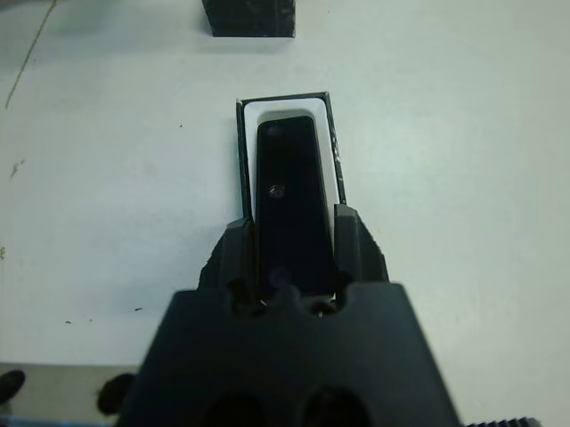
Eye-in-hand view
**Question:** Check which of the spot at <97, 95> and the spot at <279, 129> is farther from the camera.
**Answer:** The spot at <97, 95>

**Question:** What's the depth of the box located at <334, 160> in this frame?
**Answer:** About 12.5 centimeters

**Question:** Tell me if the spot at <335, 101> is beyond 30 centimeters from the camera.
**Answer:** No

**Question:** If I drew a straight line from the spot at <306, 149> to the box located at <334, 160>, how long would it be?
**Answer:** About 1.4 centimeters

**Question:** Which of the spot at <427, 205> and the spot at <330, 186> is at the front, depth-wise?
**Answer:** The spot at <330, 186>

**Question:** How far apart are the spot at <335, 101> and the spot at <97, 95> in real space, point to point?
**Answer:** About 14.5 centimeters

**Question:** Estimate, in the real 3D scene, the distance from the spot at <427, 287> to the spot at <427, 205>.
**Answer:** About 4.5 centimeters

